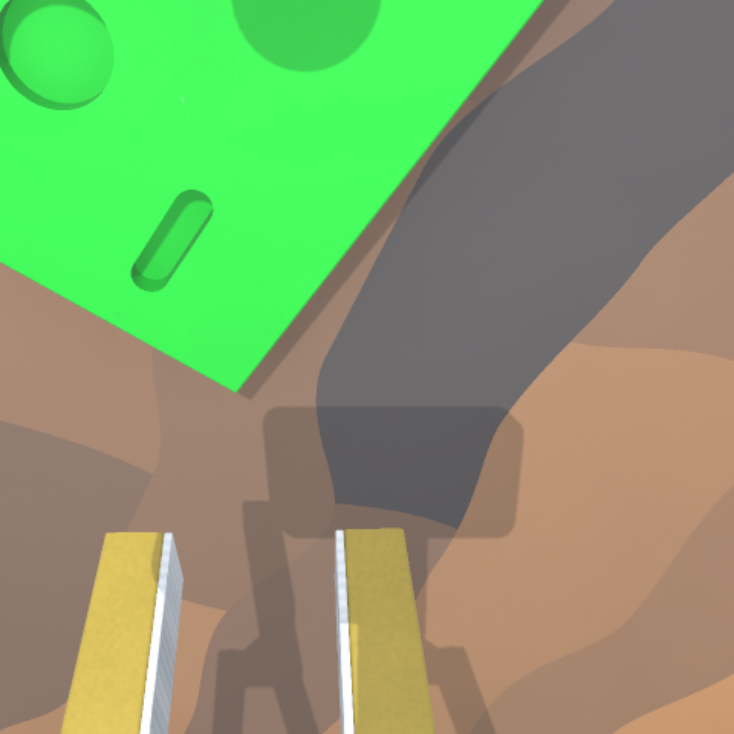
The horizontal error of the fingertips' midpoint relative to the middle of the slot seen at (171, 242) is 1.0 in.
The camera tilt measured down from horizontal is 57 degrees.
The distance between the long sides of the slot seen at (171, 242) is 0.3 in.
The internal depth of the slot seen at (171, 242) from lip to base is 0.2 in.
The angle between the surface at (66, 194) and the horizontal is 0 degrees.
